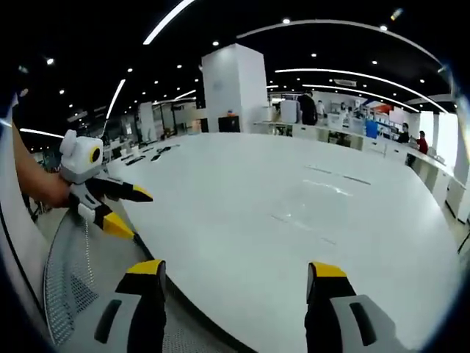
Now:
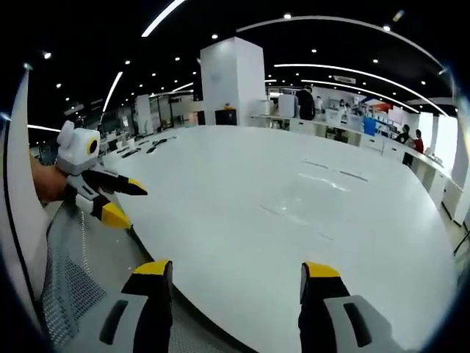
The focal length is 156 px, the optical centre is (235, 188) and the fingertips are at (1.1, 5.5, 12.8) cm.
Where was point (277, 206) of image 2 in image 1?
[282, 212]
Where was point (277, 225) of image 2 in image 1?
[281, 231]
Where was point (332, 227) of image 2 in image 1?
[336, 231]
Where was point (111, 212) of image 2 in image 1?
[112, 223]
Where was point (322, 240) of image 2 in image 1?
[327, 243]
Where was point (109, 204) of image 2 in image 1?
[111, 214]
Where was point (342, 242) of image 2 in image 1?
[346, 245]
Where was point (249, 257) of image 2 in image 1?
[253, 262]
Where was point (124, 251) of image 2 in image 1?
[130, 259]
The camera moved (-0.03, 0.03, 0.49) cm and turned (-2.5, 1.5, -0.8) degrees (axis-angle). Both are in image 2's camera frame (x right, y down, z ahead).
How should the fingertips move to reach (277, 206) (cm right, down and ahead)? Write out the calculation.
Same point in image 1: (282, 212)
Lens distortion: small
Without the rotation = (282, 212) rotated by (2.5, -1.5, 0.8) degrees = (277, 206)
Disparity in x = 277 - 277 = 0 px, too small to triangulate
Depth: about 33.5 cm
Right of the camera: about 9.4 cm
Down from the camera: about 3.9 cm
From the fingertips = (right, down, depth) - fingertips = (9.4, 3.9, 33.5) - (1.1, 5.5, 12.8) = (8.3, -1.6, 20.7) cm
Between the fingers? no
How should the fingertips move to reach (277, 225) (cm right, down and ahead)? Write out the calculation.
Same point in image 1: (281, 231)
Lens distortion: small
Without the rotation = (281, 231) rotated by (2.5, -1.5, 0.8) degrees = (276, 224)
Disparity in x = 276 - 277 = -1 px, too small to triangulate
Depth: about 28.4 cm
Right of the camera: about 8.0 cm
Down from the camera: about 7.0 cm
From the fingertips = (right, down, depth) - fingertips = (8.0, 7.0, 28.4) - (1.1, 5.5, 12.8) = (6.9, 1.5, 15.6) cm
Between the fingers? no
